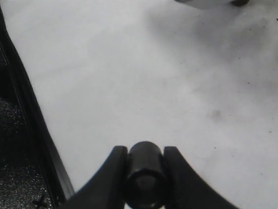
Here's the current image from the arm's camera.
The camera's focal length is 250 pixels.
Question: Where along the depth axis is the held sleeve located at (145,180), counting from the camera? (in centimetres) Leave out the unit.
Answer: 9

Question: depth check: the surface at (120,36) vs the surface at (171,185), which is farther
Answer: surface at (120,36)

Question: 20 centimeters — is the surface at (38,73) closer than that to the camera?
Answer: No.

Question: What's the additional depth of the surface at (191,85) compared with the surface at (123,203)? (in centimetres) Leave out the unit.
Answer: 9

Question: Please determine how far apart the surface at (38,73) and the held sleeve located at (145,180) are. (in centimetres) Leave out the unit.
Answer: 19

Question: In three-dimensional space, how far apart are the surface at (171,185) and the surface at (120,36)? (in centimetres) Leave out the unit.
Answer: 17

